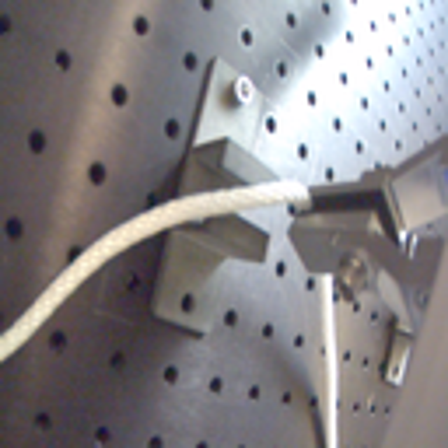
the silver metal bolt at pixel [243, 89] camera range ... 161 millimeters
